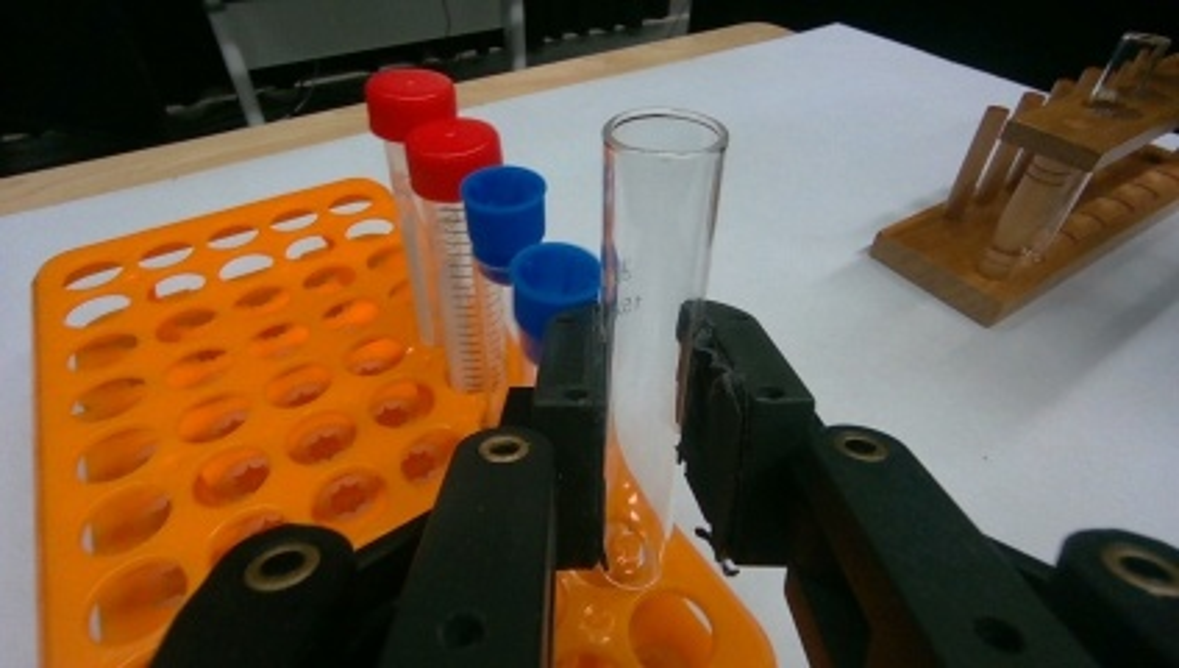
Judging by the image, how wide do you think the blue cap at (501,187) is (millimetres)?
14 mm
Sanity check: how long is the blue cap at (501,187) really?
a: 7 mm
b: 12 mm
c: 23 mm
c
